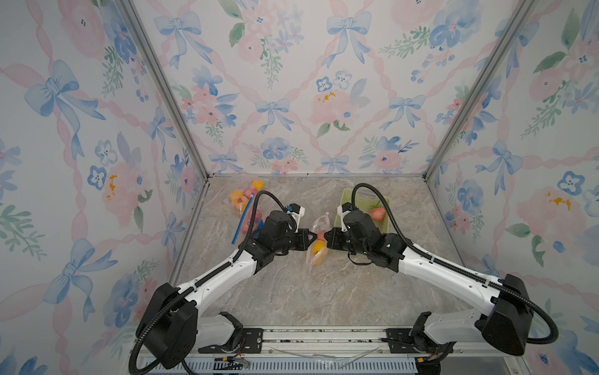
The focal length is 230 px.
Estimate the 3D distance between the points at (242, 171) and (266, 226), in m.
0.687
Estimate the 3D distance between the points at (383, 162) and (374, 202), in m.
0.269
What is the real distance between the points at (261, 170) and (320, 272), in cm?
62.2
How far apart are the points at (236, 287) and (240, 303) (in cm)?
6.1
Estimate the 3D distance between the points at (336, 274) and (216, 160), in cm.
80.4
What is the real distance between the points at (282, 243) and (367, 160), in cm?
72.3
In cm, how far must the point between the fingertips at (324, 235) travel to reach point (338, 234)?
10.3
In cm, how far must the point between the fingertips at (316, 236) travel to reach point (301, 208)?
11.9
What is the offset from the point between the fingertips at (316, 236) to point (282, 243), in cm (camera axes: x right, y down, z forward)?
-10.4, 0.3, -12.2
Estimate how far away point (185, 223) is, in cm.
108.4
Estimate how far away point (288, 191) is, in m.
1.161
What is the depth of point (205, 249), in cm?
96.1
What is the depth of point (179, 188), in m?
1.033
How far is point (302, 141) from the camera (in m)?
1.104
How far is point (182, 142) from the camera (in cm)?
105.3
